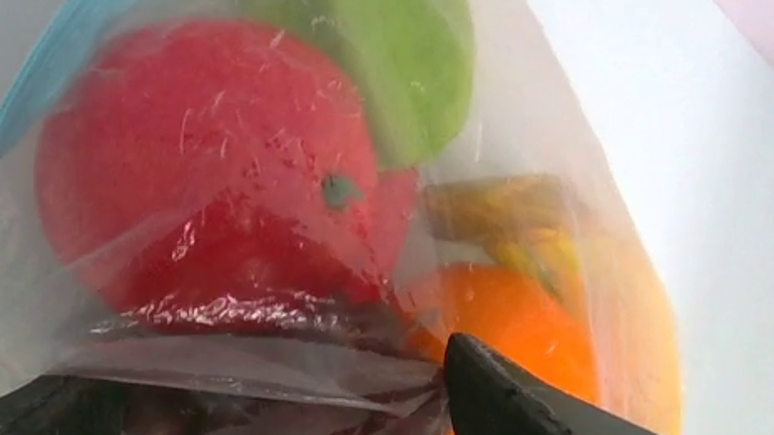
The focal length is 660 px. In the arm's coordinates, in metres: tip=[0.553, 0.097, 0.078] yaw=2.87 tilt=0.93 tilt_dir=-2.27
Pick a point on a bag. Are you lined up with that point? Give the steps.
Bag: at (293, 151)
Going straight down, the gripper lands at: (285, 352)
Offset right in the picture ~ 0.011 m
Offset up in the picture ~ 0.048 m
Picture right, in the arm's axes = (cos(yaw), sin(yaw)) = (cos(2.87), sin(2.87)) = (-0.963, 0.268)
Picture up, in the arm's axes = (-sin(yaw), cos(yaw)) = (-0.268, -0.963)
Move = offset right * picture right + offset up * picture up = 0.011 * (-0.963, 0.268) + 0.048 * (-0.268, -0.963) = (-0.023, -0.043) m
Goal = tip + move = (0.553, 0.097) + (-0.023, -0.043) = (0.530, 0.054) m
Length of the move = sqrt((-0.023)**2 + (-0.043)**2) = 0.049 m
Lined up (within 0.02 m)? 0.049 >= 0.02, so no
